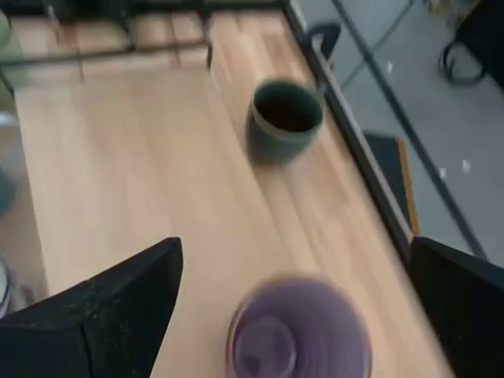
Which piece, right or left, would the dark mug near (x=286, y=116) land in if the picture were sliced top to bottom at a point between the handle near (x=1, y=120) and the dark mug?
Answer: right
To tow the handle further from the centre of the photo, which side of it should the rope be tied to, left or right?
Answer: left
